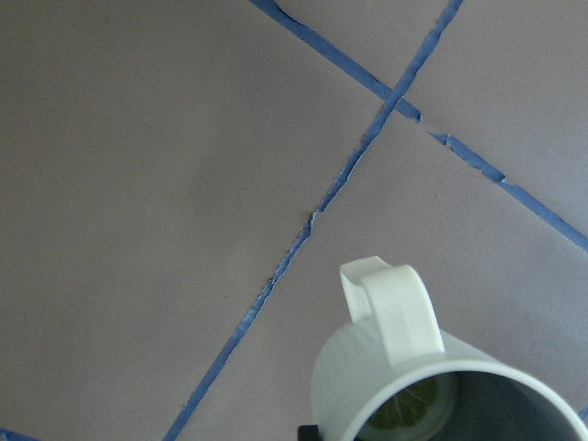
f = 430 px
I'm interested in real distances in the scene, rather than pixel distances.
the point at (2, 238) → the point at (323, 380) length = 26.1 cm
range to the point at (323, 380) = 17.7 cm
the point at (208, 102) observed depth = 30.3 cm
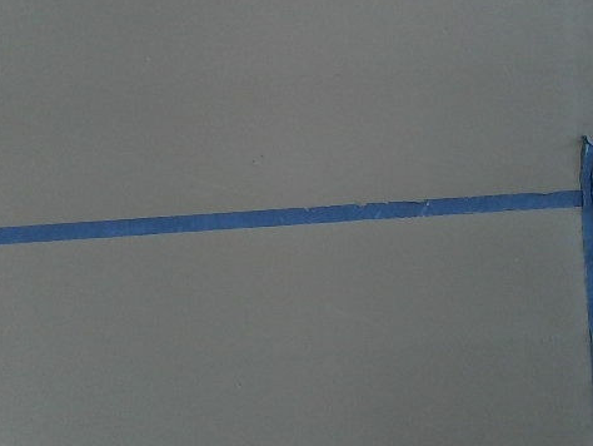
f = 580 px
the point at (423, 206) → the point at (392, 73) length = 8.1 cm
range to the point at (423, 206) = 34.2 cm
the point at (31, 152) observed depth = 34.5 cm
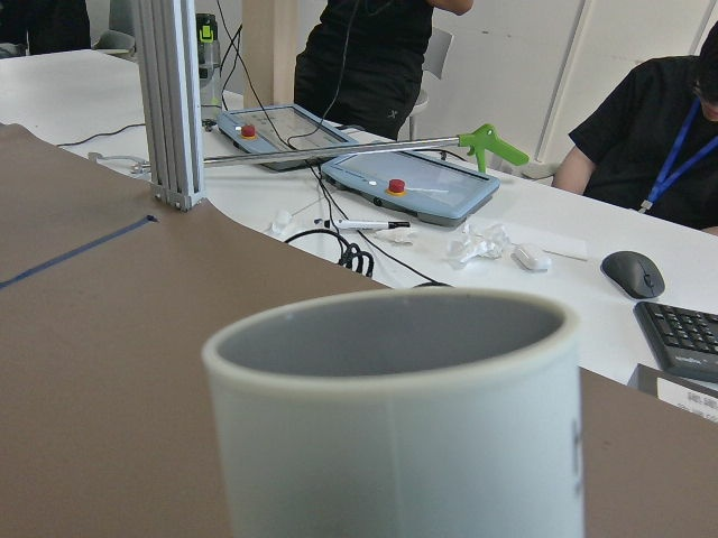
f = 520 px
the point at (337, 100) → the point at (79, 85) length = 69.2 cm
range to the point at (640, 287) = 77.1 cm
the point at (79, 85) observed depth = 136.1 cm
